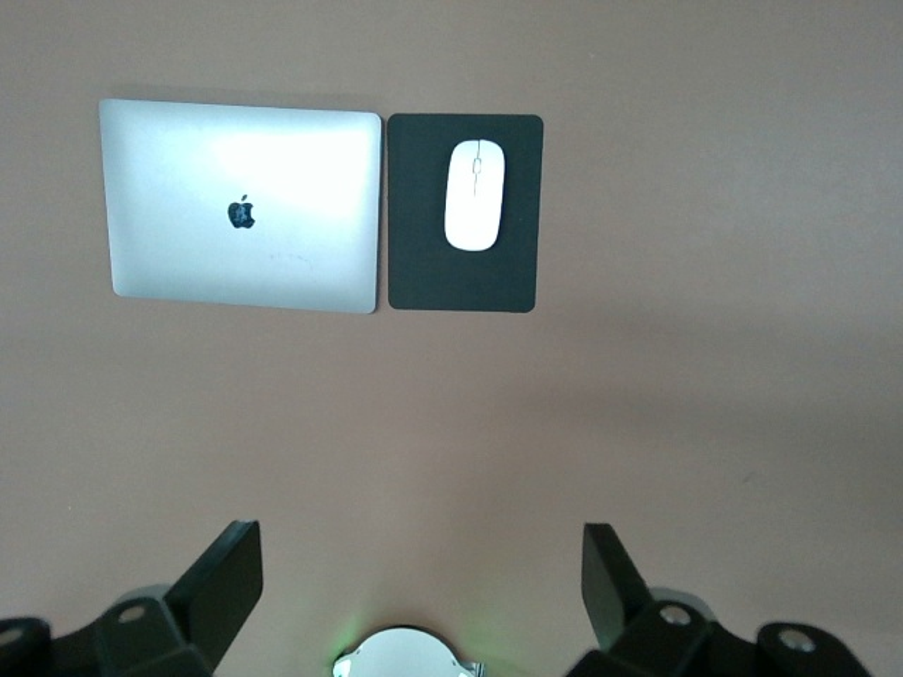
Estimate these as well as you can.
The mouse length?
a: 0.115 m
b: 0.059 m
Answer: a: 0.115 m
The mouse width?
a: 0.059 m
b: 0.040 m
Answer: a: 0.059 m
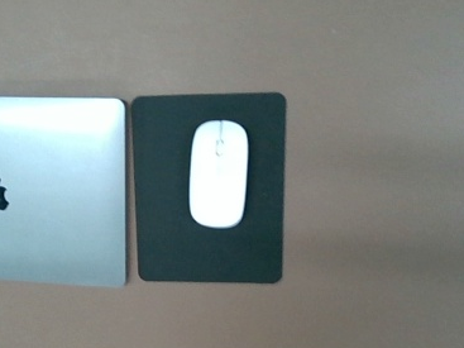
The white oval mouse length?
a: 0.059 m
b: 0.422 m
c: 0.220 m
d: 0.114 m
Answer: d: 0.114 m
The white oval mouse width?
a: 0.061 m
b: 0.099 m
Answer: a: 0.061 m
